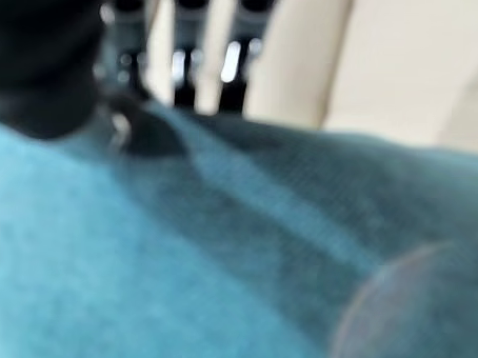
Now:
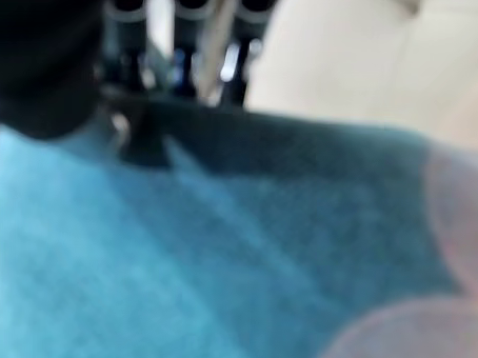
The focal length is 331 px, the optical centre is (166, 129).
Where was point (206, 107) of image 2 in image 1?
moved
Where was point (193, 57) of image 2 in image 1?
on the gripper
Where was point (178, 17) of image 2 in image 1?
on the gripper
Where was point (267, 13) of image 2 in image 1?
on the gripper
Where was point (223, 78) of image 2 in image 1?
on the gripper
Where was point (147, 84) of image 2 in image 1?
on the gripper
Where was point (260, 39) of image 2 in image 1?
on the gripper
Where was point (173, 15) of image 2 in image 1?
on the gripper
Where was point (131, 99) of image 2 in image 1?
on the gripper
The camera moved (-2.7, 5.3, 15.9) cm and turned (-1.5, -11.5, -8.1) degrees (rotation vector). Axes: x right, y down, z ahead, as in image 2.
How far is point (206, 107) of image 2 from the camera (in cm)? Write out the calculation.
Match in image 1: it moved, so can't triangulate
Depth by eye ~ 9.9 cm
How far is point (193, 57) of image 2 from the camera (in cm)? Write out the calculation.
Match in image 1: it moves with the camera, so can't triangulate
Depth by eye ~ 11.3 cm
